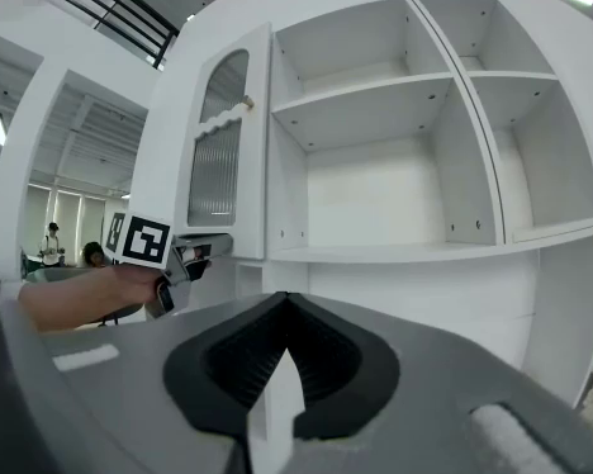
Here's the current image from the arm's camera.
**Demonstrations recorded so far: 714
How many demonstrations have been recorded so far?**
714 demonstrations

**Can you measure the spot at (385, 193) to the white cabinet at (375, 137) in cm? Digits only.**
15.9

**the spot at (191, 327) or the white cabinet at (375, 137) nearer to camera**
spot at (191, 327)

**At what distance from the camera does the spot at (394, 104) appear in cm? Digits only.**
32.2

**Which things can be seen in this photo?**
A white cabinet with an open glass-paned door and empty shelves, a hand holding a gripper device with a marker cube, a black and grey gripper in front, and people in the background.

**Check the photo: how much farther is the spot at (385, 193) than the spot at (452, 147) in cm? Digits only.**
17.3

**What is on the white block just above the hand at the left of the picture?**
A black-and-white square marker

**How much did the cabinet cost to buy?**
Can't tell from the photo

